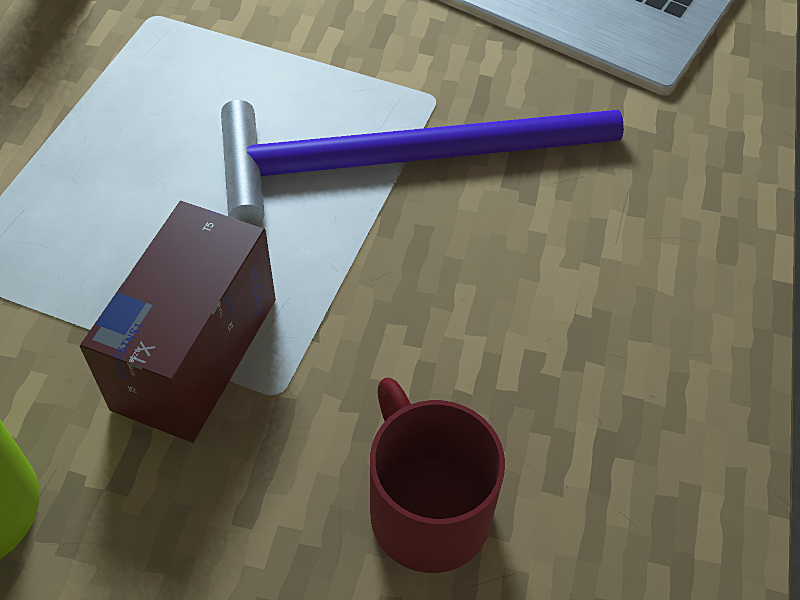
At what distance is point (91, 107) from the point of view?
80.8cm

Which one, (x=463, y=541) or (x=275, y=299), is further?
(x=275, y=299)

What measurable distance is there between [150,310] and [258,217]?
160 millimetres

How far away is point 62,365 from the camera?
669 mm

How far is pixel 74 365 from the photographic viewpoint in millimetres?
669

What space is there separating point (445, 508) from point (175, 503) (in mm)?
170

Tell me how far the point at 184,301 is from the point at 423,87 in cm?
33.2

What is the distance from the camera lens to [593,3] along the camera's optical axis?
2.892 ft

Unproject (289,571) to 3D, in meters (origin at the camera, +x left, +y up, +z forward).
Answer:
(0.067, -0.164, 0.591)

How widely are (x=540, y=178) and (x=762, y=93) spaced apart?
0.223m

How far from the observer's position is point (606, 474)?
0.632 meters

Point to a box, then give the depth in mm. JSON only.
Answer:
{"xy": [182, 320], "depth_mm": 592}

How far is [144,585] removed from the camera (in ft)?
1.917

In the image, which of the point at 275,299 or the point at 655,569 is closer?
the point at 655,569

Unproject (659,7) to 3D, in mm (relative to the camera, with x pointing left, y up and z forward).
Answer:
(-234, 263, 879)

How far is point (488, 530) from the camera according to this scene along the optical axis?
59.0 cm

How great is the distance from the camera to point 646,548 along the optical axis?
0.604 meters

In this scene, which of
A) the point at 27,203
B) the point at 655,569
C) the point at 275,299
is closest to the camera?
the point at 655,569
